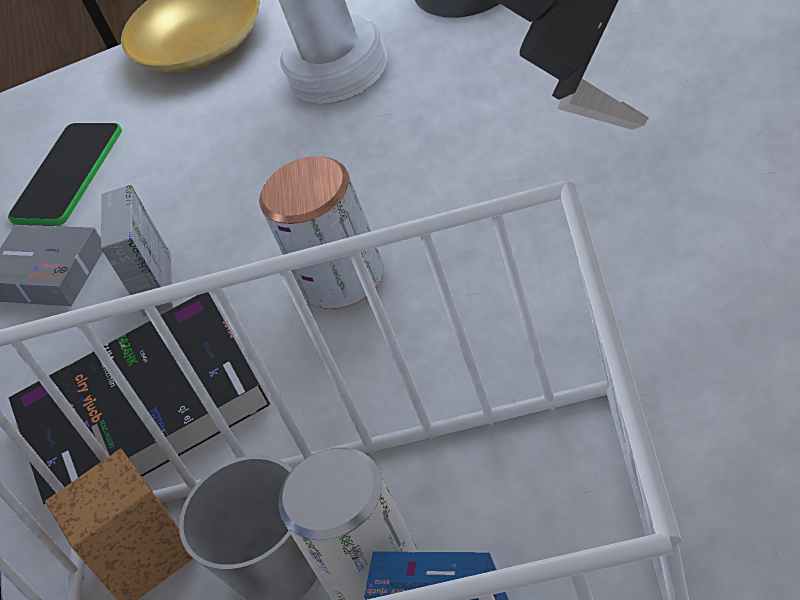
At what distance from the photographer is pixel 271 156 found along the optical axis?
1189 millimetres

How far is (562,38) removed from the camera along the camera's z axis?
0.74 meters

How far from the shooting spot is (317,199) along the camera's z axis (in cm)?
95.9

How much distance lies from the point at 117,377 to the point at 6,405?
10.60 inches

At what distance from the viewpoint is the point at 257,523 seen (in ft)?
2.90

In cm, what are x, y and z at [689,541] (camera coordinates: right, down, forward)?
(18.8, 15.7, 80.9)

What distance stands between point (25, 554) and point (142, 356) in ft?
0.59

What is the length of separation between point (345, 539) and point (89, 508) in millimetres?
205

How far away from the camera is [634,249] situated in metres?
0.99

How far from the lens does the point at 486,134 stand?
44.43 inches

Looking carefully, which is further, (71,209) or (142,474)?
(71,209)

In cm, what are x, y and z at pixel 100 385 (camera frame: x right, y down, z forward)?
(-24.1, 6.9, 100.6)

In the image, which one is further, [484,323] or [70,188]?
[70,188]

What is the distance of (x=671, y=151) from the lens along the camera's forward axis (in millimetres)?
1052

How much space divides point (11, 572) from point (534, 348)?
1.234 ft

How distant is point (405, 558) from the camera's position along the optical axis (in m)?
0.75

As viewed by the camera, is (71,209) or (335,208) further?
(71,209)
